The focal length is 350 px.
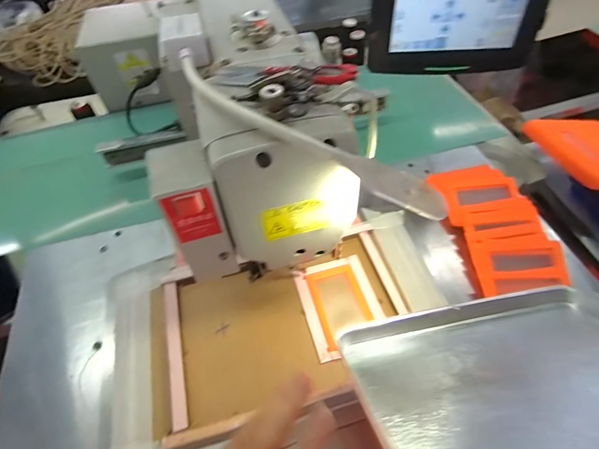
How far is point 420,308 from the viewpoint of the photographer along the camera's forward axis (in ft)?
1.405

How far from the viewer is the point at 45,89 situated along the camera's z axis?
35.96 inches

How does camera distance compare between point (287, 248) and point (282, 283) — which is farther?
point (282, 283)

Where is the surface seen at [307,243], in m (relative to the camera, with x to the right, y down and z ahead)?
(0.007, 0.018, 0.328)

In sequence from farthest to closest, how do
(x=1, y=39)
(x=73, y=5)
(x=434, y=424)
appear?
1. (x=73, y=5)
2. (x=1, y=39)
3. (x=434, y=424)

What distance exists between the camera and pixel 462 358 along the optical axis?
302mm

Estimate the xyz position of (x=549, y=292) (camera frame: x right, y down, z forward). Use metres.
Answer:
(0.255, 0.070, 0.354)

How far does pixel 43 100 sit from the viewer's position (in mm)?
921

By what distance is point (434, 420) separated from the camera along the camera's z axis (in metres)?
0.248

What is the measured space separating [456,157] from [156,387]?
58.4cm

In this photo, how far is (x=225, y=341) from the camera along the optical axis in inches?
16.36

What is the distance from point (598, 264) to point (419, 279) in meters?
0.453

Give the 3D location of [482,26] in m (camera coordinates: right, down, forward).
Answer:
(0.222, -0.240, 0.421)

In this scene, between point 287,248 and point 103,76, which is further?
point 103,76

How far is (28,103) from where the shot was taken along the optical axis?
2.930ft

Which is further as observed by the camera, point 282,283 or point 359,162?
point 282,283

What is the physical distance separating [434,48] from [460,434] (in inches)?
16.62

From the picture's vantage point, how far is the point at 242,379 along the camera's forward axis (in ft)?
1.282

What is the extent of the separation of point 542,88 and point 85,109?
1379mm

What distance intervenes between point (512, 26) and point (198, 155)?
1.363ft

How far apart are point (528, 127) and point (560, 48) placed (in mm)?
1065

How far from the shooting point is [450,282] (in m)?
0.449

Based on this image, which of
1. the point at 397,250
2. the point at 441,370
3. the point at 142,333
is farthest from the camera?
the point at 397,250
